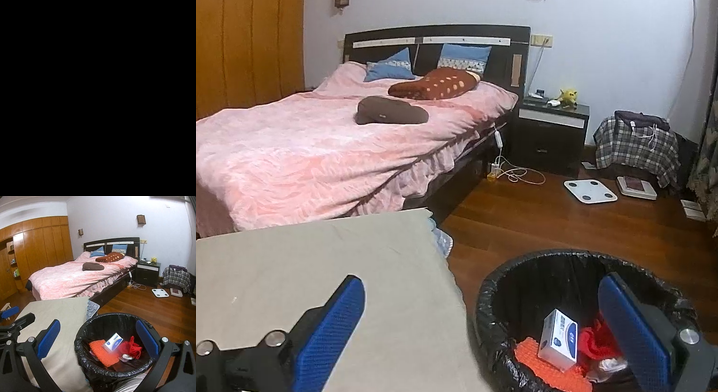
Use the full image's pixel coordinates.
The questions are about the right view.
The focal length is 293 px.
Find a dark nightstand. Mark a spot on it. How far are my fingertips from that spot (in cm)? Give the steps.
Where the fingertips would meet: at (480, 268), depth: about 13.1 cm
Dark nightstand: at (552, 134), depth: about 190.8 cm
Ahead = object depth - fingertip depth = 190.8 - 13.1 = 177.7 cm
Right of the fingertips: about 48.2 cm
Down from the fingertips: about -42.5 cm
Straight-line distance = sqrt(ahead^2 + right^2 + down^2) = sqrt(177.7^2 + 48.2^2 + (-42.5)^2) = 189.0 cm
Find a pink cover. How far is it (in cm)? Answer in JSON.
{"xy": [329, 148], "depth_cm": 86.9}
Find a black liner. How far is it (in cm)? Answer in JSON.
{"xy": [495, 324], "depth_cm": 33.1}
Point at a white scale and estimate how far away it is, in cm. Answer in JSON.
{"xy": [590, 191], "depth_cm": 179.5}
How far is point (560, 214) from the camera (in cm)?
156.3
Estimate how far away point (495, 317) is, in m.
0.349
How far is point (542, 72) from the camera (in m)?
2.107
